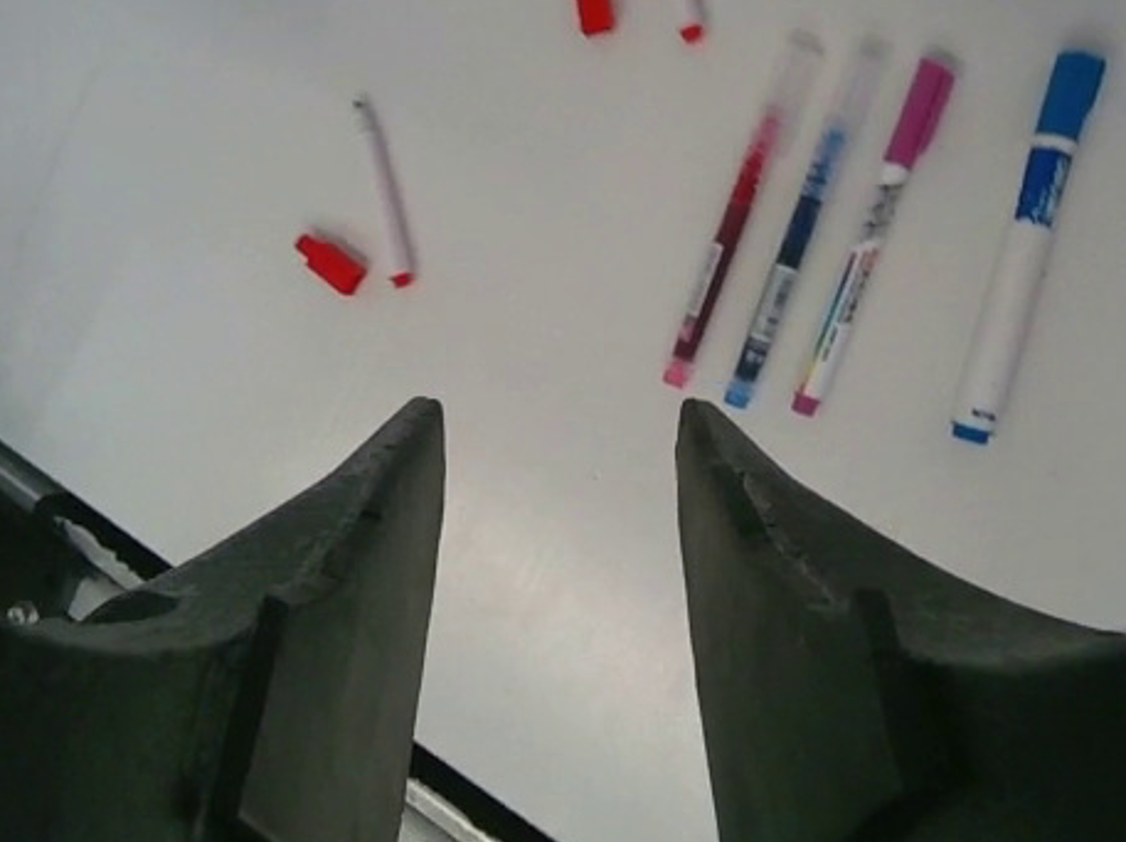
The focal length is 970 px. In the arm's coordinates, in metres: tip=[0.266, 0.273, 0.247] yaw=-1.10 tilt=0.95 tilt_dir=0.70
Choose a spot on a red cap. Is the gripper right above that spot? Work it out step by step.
Red cap: at (326, 254)
Going straight down, the gripper lands at: (745, 360)
Offset right in the image ≈ -0.182 m
Offset up in the image ≈ 0.044 m
Image right, in the arm's axes = (cos(yaw), sin(yaw)) = (cos(-1.10), sin(-1.10)) = (0.454, -0.891)
Image up, in the arm's axes = (-sin(yaw), cos(yaw)) = (0.891, 0.454)
Move = offset right * image right + offset up * image up = -0.182 * (0.454, -0.891) + 0.044 * (0.891, 0.454) = (-0.043, 0.182) m
Goal = tip + move = (0.266, 0.273) + (-0.043, 0.182) = (0.223, 0.455) m
Length of the move = sqrt((-0.043)^2 + 0.182^2) = 0.187 m
Lined up (within 0.02 m)? 0.187 >= 0.02, so no
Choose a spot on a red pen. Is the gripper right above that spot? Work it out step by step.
Red pen: at (801, 57)
Going straight down, the gripper lands at: (745, 360)
Offset right in the image ≈ 0.022 m
Offset up in the image ≈ 0.119 m
Image right, in the arm's axes = (cos(yaw), sin(yaw)) = (cos(-1.10), sin(-1.10)) = (0.454, -0.891)
Image up, in the arm's axes = (-sin(yaw), cos(yaw)) = (0.891, 0.454)
Move = offset right * image right + offset up * image up = 0.022 * (0.454, -0.891) + 0.119 * (0.891, 0.454) = (0.116, 0.034) m
Goal = tip + move = (0.266, 0.273) + (0.116, 0.034) = (0.382, 0.307) m
Length of the move = sqrt(0.116^2 + 0.034^2) = 0.121 m
Lined up (within 0.02 m)? 0.121 >= 0.02, so no
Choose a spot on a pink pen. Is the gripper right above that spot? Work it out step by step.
Pink pen: at (935, 80)
Going straight down, the gripper lands at: (745, 360)
Offset right in the image ≈ 0.070 m
Offset up in the image ≈ 0.105 m
Image right, in the arm's axes = (cos(yaw), sin(yaw)) = (cos(-1.10), sin(-1.10)) = (0.454, -0.891)
Image up, in the arm's axes = (-sin(yaw), cos(yaw)) = (0.891, 0.454)
Move = offset right * image right + offset up * image up = 0.070 * (0.454, -0.891) + 0.105 * (0.891, 0.454) = (0.125, -0.015) m
Goal = tip + move = (0.266, 0.273) + (0.125, -0.015) = (0.391, 0.258) m
Length of the move = sqrt(0.125^2 + (-0.015)^2) = 0.126 m
Lined up (within 0.02 m)? 0.126 >= 0.02, so no
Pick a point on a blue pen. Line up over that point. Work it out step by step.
Blue pen: at (863, 80)
Going straight down, the gripper lands at: (745, 360)
Offset right in the image ≈ 0.045 m
Offset up in the image ≈ 0.108 m
Image right, in the arm's axes = (cos(yaw), sin(yaw)) = (cos(-1.10), sin(-1.10)) = (0.454, -0.891)
Image up, in the arm's axes = (-sin(yaw), cos(yaw)) = (0.891, 0.454)
Move = offset right * image right + offset up * image up = 0.045 * (0.454, -0.891) + 0.108 * (0.891, 0.454) = (0.117, 0.009) m
Goal = tip + move = (0.266, 0.273) + (0.117, 0.009) = (0.383, 0.282) m
Length of the move = sqrt(0.117^2 + 0.009^2) = 0.117 m
Lined up before moving (within 0.02 m)? 0.117 >= 0.02, so no
